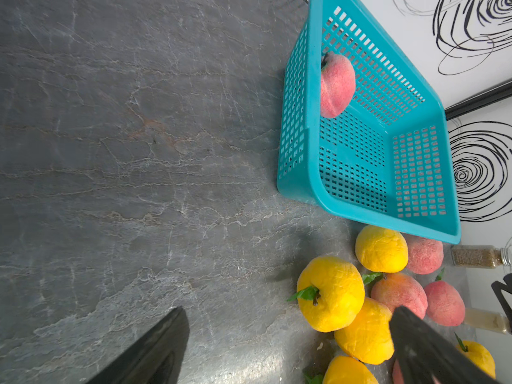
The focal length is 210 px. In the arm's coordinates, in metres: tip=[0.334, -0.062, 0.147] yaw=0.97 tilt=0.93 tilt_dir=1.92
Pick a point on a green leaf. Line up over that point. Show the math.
Green leaf: pixel (308, 293)
Spot straight below the gripper: (197, 280)
Error right in the picture: about 0.109 m
Error up in the picture: about -0.017 m
Picture right, in the arm's axes = (cos(yaw), sin(yaw)) = (cos(0.97), sin(0.97)) = (0.565, 0.825)
Picture up, in the arm's axes = (-sin(yaw), cos(yaw)) = (-0.825, 0.565)
Move = error right * picture right + error up * picture up = 0.109 * (0.565, 0.825) + (-0.017) * (-0.825, 0.565) = (0.076, 0.080) m
Goal = tip + move = (0.334, -0.062) + (0.076, 0.080) = (0.410, 0.018) m
Distance to move = sqrt(0.076^2 + 0.080^2) = 0.110 m
Lined up before the move (within 0.02 m)? 0.110 >= 0.02, so no
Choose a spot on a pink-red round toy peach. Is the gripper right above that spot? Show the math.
Pink-red round toy peach: pixel (398, 291)
Spot straight below the gripper: (197, 280)
Error right in the picture: about 0.275 m
Error up in the picture: about -0.030 m
Picture right, in the arm's axes = (cos(yaw), sin(yaw)) = (cos(0.97), sin(0.97)) = (0.565, 0.825)
Picture up, in the arm's axes = (-sin(yaw), cos(yaw)) = (-0.825, 0.565)
Move = error right * picture right + error up * picture up = 0.275 * (0.565, 0.825) + (-0.030) * (-0.825, 0.565) = (0.180, 0.210) m
Goal = tip + move = (0.334, -0.062) + (0.180, 0.210) = (0.514, 0.148) m
Distance to move = sqrt(0.180^2 + 0.210^2) = 0.277 m
Lined up (within 0.02 m)? 0.277 >= 0.02, so no
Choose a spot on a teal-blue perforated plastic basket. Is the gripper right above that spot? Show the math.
Teal-blue perforated plastic basket: pixel (366, 163)
Spot straight below the gripper: (197, 280)
Error right in the picture: about 0.289 m
Error up in the picture: about 0.176 m
Picture right, in the arm's axes = (cos(yaw), sin(yaw)) = (cos(0.97), sin(0.97)) = (0.565, 0.825)
Picture up, in the arm's axes = (-sin(yaw), cos(yaw)) = (-0.825, 0.565)
Move = error right * picture right + error up * picture up = 0.289 * (0.565, 0.825) + 0.176 * (-0.825, 0.565) = (0.018, 0.338) m
Goal = tip + move = (0.334, -0.062) + (0.018, 0.338) = (0.352, 0.276) m
Distance to move = sqrt(0.018^2 + 0.338^2) = 0.338 m
Lined up (within 0.02 m)? 0.338 >= 0.02, so no
